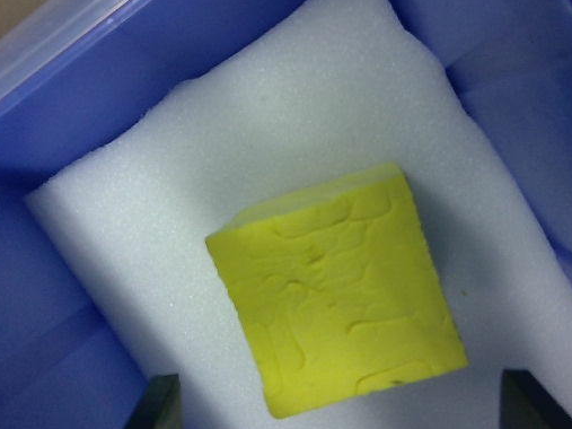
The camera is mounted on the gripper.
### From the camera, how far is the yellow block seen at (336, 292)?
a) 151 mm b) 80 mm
a) 151 mm

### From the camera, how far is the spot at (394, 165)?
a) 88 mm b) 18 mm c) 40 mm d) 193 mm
d) 193 mm

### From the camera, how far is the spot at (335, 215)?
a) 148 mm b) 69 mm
a) 148 mm

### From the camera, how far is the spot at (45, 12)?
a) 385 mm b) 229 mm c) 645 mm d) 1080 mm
b) 229 mm

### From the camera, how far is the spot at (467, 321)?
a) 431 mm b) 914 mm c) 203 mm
c) 203 mm

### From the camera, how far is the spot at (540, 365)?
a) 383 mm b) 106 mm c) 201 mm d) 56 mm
c) 201 mm

